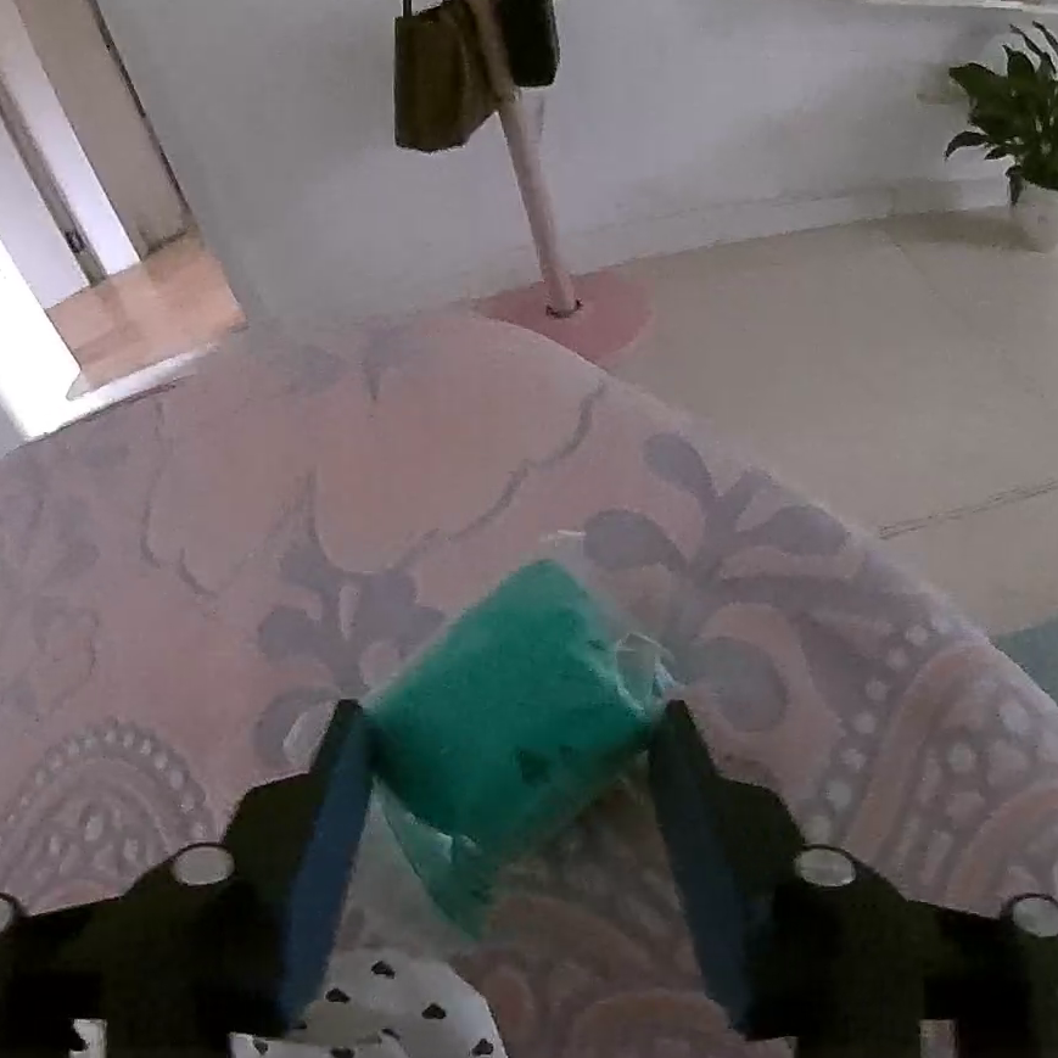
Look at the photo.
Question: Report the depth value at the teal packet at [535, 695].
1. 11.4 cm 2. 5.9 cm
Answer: 1

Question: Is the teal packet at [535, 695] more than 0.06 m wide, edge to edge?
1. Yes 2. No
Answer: 2

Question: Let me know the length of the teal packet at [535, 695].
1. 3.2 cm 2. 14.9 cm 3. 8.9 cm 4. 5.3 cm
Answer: 4

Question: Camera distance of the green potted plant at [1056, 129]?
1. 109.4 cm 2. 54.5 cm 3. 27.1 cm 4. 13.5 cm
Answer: 1

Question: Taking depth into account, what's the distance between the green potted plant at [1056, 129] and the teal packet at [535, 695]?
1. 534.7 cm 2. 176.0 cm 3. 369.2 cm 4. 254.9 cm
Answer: 2

